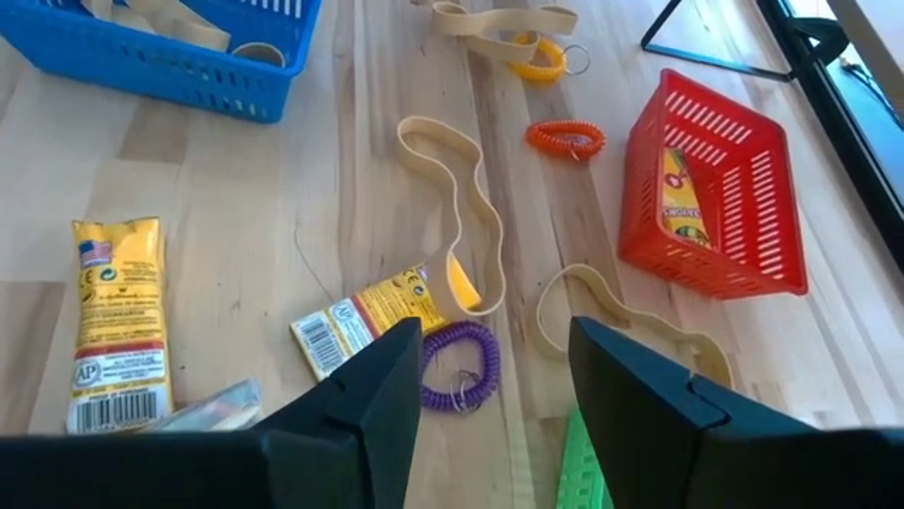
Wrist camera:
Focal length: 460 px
If paint floods the photo upward from the bottom, does the orange coil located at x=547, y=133 stay clear of it longer than the yellow crayon pack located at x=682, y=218? Format: JSON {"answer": "yes"}
If I pad the canvas so the yellow crayon pack ends up centred, which side needs no padding, right or left? Format: JSON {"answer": "left"}
